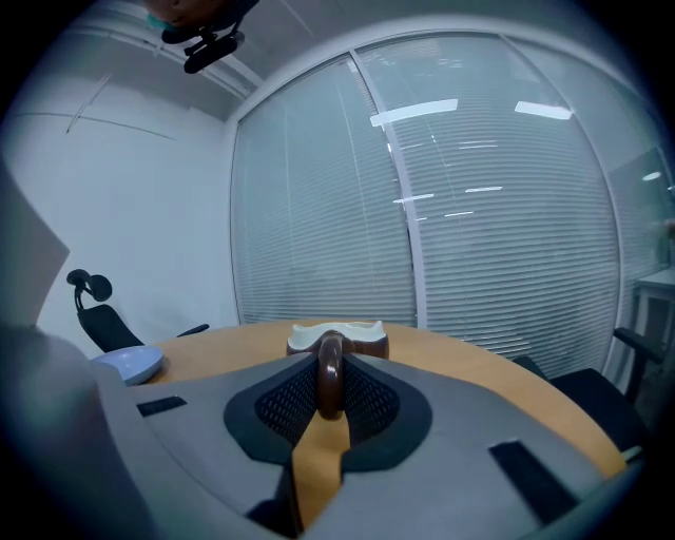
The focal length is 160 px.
Q1. Report the point-to-point distance between point (392, 205) and point (435, 336). Measure in cm.
A1. 44.1 cm

Q2. Find the depth of point (379, 173). Measure in cm.
A2. 53.1 cm

Q3. Looking at this photo, what's the depth of point (230, 182)? Measure in cm.
A3. 90.0 cm

